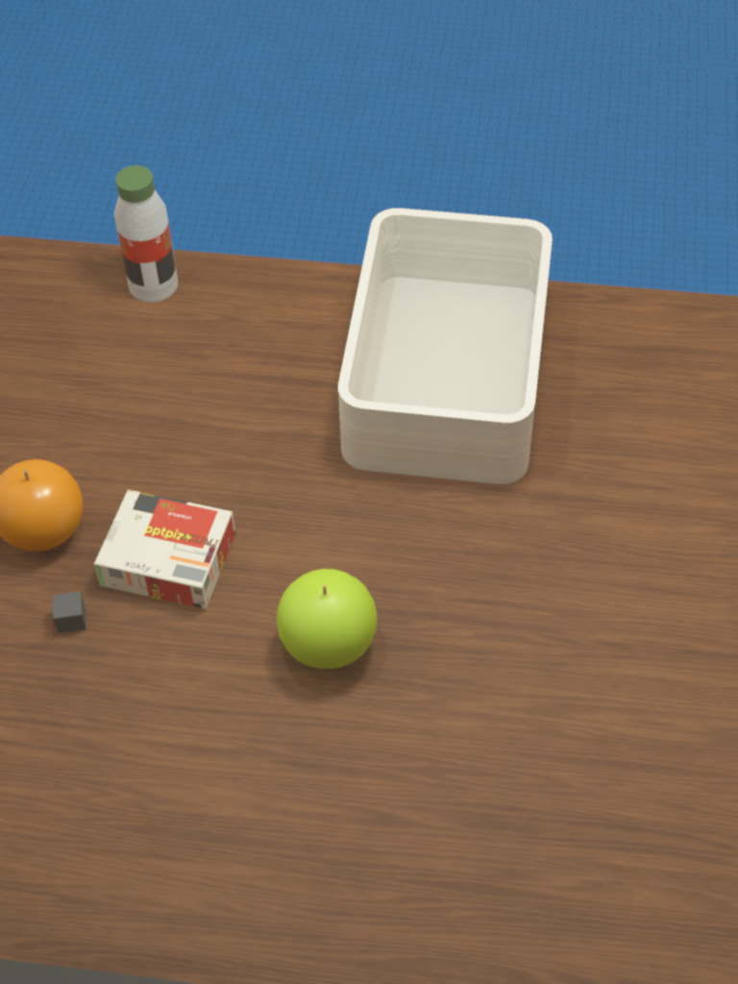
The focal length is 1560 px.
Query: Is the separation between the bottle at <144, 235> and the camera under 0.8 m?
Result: no
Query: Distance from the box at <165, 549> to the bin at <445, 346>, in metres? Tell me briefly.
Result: That's roughly 0.31 m.
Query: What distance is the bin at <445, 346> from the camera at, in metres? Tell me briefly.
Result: Depth: 1.31 m.
